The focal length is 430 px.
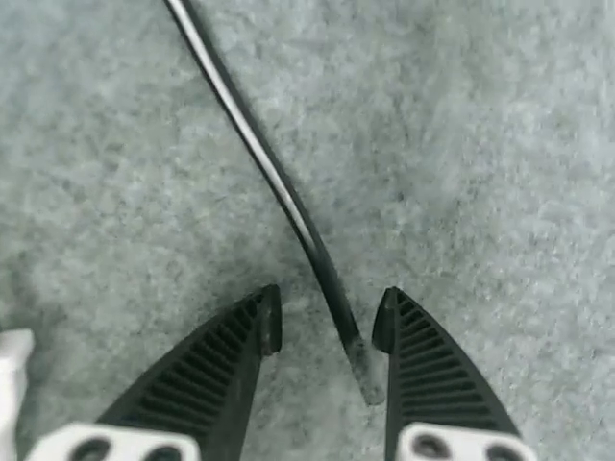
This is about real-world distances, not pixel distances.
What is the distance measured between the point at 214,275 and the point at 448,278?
0.246ft

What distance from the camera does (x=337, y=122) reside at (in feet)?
0.400

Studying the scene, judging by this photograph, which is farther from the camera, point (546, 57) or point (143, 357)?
point (546, 57)

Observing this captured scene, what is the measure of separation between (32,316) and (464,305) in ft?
0.414

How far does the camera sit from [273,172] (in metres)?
0.114

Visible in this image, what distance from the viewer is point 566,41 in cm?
14.3

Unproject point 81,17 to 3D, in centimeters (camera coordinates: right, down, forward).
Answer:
(-5.4, -4.9, 10.0)

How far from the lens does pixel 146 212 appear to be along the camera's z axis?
11.1cm

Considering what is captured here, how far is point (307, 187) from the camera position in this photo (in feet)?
0.401

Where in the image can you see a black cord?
(252, 144)

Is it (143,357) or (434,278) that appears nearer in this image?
(143,357)

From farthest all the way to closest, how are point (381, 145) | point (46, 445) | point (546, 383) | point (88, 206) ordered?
point (546, 383) → point (381, 145) → point (88, 206) → point (46, 445)

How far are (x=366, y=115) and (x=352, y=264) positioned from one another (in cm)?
4.4

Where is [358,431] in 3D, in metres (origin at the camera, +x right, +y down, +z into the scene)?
(0.014, 0.066, 0.143)

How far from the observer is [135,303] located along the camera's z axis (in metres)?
0.114

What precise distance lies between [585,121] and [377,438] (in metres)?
0.130

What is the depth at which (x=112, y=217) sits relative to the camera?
0.357ft

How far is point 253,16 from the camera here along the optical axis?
11.0 centimetres
